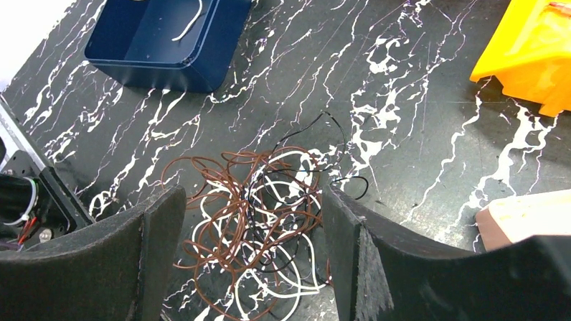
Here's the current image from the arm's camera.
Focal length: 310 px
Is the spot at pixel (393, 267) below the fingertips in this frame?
Yes.

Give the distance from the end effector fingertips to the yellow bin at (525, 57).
Looks like 19.8 centimetres.

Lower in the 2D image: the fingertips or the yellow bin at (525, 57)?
The fingertips are lower in the 2D image.

